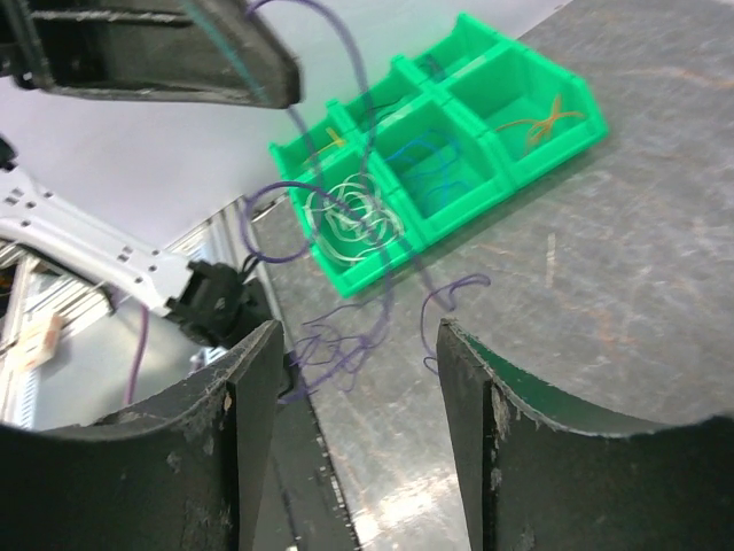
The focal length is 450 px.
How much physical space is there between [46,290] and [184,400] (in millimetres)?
1061

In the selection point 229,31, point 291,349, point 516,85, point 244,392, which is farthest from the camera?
point 516,85

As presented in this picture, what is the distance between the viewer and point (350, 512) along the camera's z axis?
0.435m

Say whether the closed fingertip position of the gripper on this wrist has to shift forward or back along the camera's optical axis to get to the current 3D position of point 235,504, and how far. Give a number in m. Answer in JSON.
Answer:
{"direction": "back", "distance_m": 0.055}

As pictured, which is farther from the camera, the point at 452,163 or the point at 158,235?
the point at 158,235

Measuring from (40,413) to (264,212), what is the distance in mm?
492

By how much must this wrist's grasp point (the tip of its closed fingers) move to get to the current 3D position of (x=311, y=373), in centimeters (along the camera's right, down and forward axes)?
(-6.2, 9.9, 39.2)

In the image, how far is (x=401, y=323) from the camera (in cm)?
52.3

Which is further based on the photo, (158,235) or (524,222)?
(158,235)

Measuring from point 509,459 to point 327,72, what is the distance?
28.97 inches

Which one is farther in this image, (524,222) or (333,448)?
(524,222)

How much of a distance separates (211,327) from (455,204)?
1.011ft

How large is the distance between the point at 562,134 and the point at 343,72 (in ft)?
1.243

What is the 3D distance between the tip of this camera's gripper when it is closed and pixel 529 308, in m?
0.361

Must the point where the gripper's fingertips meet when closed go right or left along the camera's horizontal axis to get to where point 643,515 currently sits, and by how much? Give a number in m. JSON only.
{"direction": "right", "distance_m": 0.032}

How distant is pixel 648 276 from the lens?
1.414ft

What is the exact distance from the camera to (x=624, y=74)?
57.6 cm

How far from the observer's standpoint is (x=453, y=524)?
0.391 meters

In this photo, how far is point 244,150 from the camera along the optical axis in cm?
75.4

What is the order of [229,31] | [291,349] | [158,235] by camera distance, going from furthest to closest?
1. [158,235]
2. [291,349]
3. [229,31]

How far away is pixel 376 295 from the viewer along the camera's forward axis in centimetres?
56.1

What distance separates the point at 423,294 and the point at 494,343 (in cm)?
10.6

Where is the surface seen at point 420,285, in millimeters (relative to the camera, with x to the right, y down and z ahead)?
(67, 11, 541)

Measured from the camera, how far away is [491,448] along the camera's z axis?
8.8 centimetres

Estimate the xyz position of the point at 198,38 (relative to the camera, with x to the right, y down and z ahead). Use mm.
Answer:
(-50, -72, 134)

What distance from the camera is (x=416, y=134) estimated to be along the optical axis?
0.619 meters

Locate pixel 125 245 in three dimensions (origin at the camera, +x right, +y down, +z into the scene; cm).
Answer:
(-24.5, -3.2, 45.6)
